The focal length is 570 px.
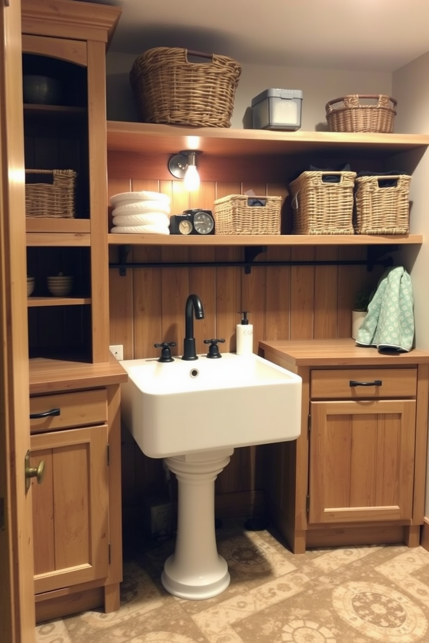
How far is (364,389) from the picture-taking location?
91.0 inches

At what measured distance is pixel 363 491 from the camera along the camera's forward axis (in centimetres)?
236

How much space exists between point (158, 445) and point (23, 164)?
3.39 ft

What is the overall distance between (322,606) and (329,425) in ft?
2.19

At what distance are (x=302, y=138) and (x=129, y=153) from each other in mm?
722

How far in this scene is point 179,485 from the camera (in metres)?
2.19

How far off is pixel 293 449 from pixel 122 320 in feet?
2.99

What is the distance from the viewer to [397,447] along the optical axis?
237 cm

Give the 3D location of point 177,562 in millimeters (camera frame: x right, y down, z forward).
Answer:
(-144, 925, 2176)

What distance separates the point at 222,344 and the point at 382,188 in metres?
0.97

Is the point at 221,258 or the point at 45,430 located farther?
the point at 221,258

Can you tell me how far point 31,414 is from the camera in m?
1.82

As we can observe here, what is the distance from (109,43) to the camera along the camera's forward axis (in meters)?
2.19

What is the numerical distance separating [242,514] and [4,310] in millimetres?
2129

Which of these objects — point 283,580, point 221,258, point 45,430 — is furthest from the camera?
point 221,258

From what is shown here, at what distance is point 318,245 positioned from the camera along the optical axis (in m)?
2.66

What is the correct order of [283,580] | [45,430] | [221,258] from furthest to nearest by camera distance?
[221,258] → [283,580] → [45,430]

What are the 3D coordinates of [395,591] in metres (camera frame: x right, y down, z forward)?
(0.68, 1.01, 2.13)

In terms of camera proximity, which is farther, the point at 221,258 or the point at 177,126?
the point at 221,258

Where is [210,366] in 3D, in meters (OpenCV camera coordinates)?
(-0.02, 0.19, 2.40)

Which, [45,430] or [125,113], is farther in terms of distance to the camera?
[125,113]

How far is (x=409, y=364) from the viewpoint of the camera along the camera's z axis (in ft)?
7.67

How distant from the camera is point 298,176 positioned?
246cm
